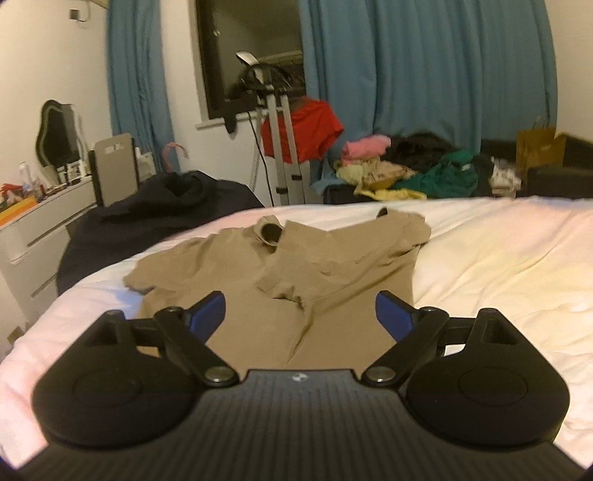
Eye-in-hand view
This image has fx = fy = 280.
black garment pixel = (x=163, y=207)
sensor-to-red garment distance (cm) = 106.7
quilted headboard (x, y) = quilted headboard not visible
